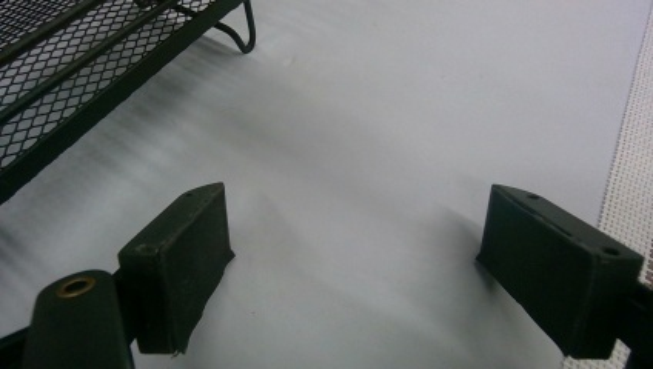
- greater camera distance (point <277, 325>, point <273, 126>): Point <273, 126>
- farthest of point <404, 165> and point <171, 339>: Point <404, 165>
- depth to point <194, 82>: 139 mm
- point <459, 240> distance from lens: 106 mm
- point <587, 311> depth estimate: 61 mm
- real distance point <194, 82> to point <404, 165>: 92 mm
